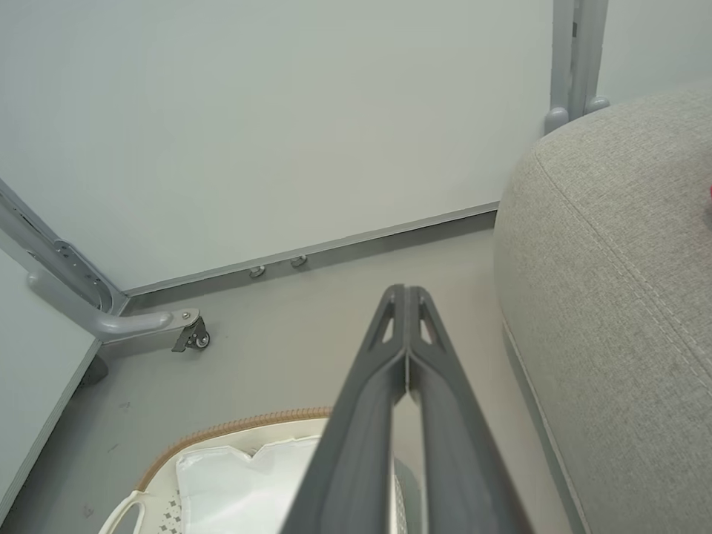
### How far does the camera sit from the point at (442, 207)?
Depth: 0.710 m.

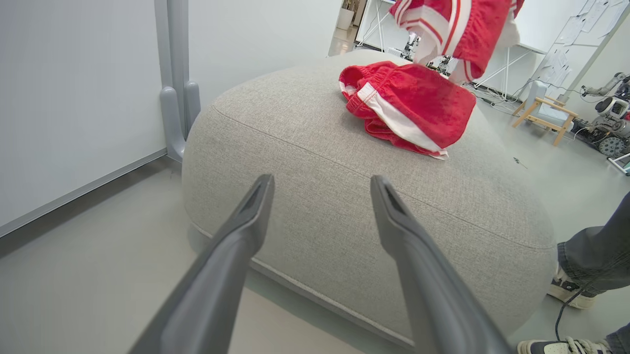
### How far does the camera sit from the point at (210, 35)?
Depth: 0.597 m.

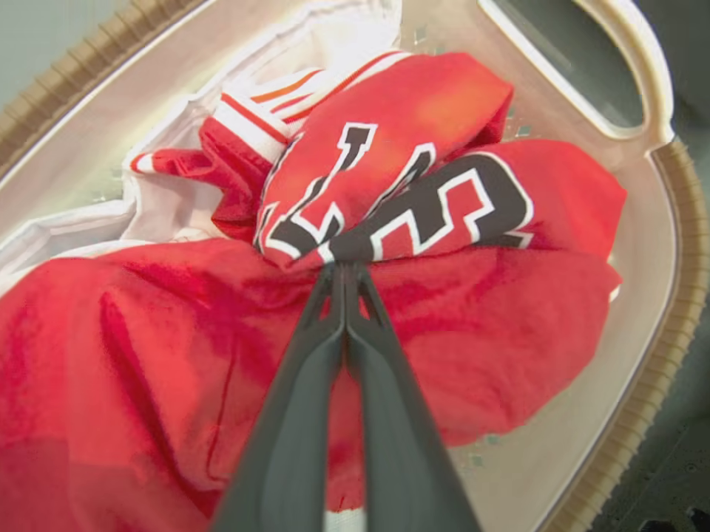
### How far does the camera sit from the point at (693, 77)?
Depth: 0.284 m.

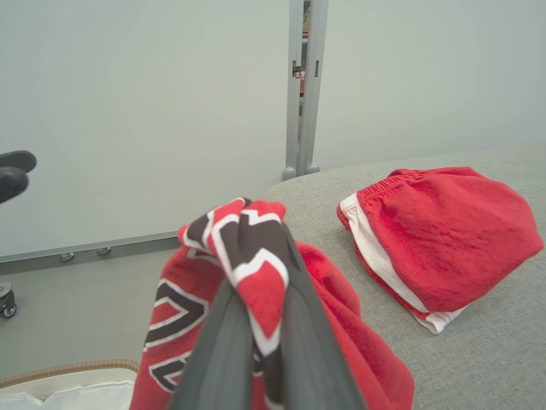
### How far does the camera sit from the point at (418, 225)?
Depth: 0.243 m.

